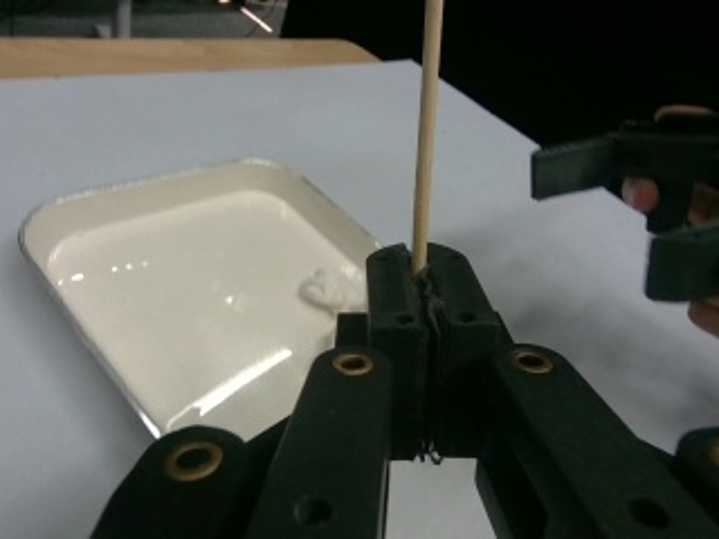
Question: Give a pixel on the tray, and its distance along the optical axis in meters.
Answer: (41, 221), 0.21 m

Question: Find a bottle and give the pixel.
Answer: This image doesn't seem to have a bottle in it.

